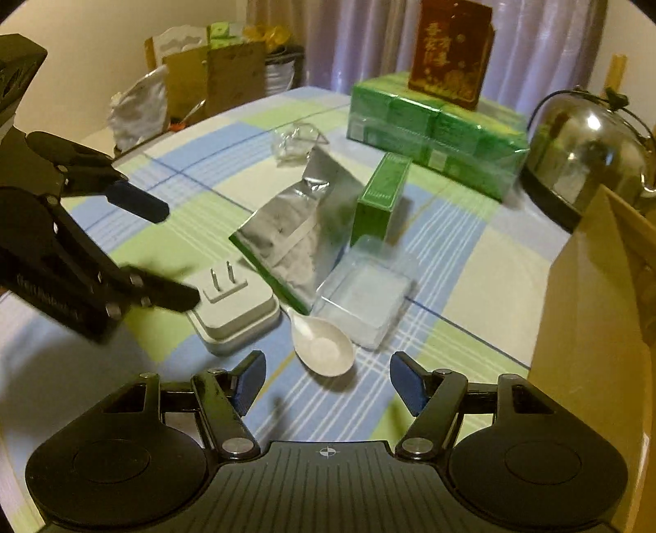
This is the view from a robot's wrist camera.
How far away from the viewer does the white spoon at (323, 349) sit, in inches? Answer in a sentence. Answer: The distance between the lens and the white spoon at (323, 349) is 8.2 in.
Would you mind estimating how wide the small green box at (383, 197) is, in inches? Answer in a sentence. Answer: From the image, the width of the small green box at (383, 197) is estimated at 1.2 in.
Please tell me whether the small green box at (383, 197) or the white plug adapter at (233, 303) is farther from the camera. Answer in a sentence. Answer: Of the small green box at (383, 197) and the white plug adapter at (233, 303), the camera is farther from the small green box.
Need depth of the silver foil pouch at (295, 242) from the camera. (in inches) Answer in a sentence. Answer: Looking through the camera, the silver foil pouch at (295, 242) is about 9.2 in away.
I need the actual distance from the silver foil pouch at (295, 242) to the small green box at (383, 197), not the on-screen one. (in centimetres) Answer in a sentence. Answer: The silver foil pouch at (295, 242) and the small green box at (383, 197) are 8.7 cm apart.
